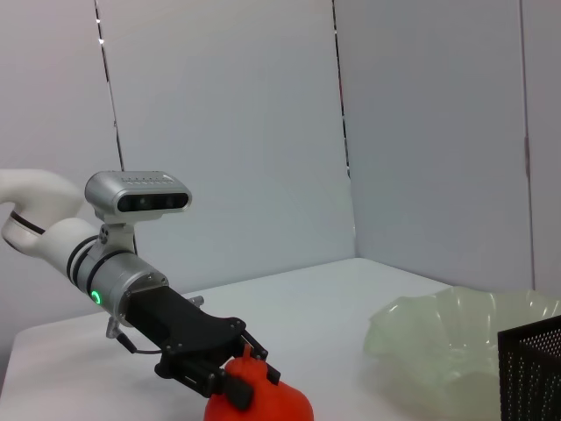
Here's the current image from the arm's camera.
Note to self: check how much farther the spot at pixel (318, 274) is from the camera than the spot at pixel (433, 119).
Roughly 15.3 centimetres.

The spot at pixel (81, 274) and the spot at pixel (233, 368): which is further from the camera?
The spot at pixel (81, 274) is farther.

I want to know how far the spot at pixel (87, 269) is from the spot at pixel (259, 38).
Close to 55.5 centimetres.

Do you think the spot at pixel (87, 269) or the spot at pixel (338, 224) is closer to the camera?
The spot at pixel (87, 269) is nearer the lens.

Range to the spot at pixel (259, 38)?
The depth is 90.8 centimetres.

